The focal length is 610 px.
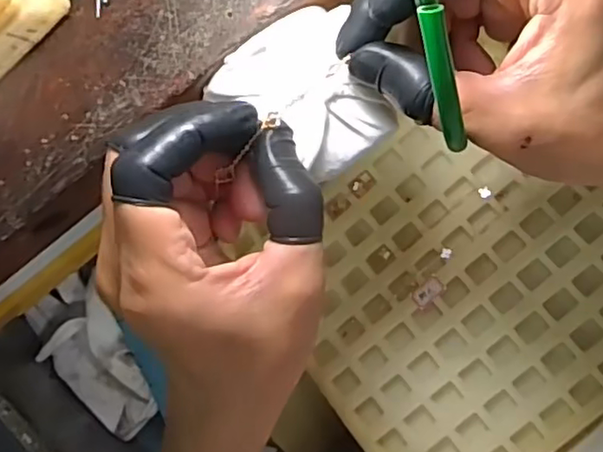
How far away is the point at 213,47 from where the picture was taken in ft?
0.84

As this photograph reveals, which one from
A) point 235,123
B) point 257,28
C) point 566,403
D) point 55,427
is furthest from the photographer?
point 55,427

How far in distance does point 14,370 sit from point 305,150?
1.158 ft

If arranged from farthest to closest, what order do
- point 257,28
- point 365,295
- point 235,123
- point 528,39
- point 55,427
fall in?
point 55,427 → point 365,295 → point 257,28 → point 235,123 → point 528,39

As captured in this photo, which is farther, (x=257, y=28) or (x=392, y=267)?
(x=392, y=267)

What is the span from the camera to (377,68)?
0.23 meters

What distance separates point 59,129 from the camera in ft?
0.90

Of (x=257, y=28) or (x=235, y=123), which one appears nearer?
(x=235, y=123)

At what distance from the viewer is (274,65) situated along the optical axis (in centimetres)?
25.8

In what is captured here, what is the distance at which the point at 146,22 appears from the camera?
263mm

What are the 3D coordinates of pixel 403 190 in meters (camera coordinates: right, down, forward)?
(0.075, -0.026, 0.439)

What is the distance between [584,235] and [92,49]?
31.8 centimetres

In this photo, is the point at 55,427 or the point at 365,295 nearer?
the point at 365,295

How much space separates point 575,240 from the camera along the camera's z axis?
1.303ft

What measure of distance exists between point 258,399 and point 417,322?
195 mm

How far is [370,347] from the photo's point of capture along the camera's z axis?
43.7 cm

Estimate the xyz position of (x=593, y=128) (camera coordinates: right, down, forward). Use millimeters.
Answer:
(104, -35, 207)

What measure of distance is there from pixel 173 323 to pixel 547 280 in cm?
27.9

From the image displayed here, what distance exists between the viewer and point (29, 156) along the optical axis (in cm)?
27.7

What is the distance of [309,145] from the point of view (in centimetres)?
25.8

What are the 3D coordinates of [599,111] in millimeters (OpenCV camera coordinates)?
(106, -41, 205)

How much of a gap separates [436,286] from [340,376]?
0.310 ft

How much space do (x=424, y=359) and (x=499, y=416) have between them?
61 mm
